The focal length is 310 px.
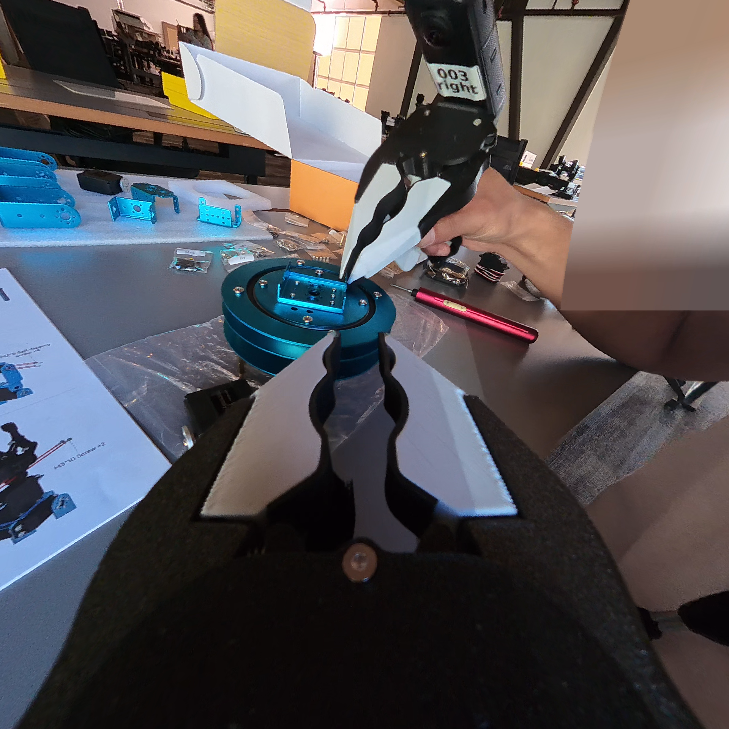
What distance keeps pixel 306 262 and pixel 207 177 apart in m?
2.746

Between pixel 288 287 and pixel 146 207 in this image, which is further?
pixel 146 207

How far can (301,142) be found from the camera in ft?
2.143

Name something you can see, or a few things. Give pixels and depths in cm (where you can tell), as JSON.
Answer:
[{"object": "small blue U-shaped bracket", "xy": [313, 293], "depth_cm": 21.7}, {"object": "red screwdriver", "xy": [472, 313], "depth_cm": 39.7}, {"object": "black servo", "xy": [99, 180], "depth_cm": 43.2}, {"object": "clear plastic bag", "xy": [158, 366]}]

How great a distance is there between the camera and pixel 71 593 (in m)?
0.131

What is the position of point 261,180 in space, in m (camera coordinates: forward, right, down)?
(3.151, -1.058, -1.891)

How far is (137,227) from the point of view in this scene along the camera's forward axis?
1.281ft

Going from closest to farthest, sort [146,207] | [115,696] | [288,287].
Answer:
1. [115,696]
2. [288,287]
3. [146,207]

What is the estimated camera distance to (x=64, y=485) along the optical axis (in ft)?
0.525

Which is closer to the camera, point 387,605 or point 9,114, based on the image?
point 387,605

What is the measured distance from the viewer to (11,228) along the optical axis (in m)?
0.324

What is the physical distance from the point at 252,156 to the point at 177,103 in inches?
18.88

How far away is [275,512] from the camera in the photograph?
6.4 cm

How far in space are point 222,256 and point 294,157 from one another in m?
0.306

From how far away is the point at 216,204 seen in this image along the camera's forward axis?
478mm

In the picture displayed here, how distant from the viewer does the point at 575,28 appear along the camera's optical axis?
15.413 feet

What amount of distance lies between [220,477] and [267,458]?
1.1cm

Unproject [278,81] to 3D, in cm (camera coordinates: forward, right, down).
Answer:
(75.5, -21.3, -69.9)
